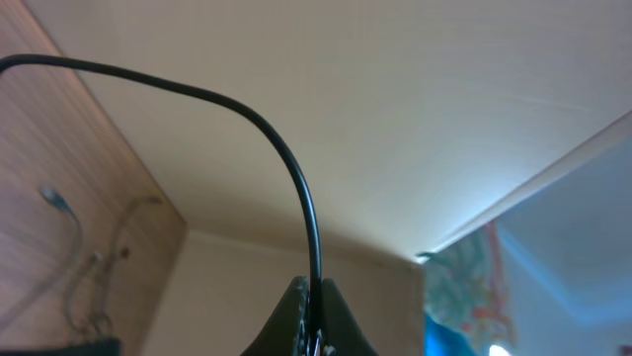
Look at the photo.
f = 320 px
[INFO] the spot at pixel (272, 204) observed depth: 30.5 in.
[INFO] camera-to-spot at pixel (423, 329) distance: 36.5 in.
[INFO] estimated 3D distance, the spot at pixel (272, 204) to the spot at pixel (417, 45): 20.5 in.
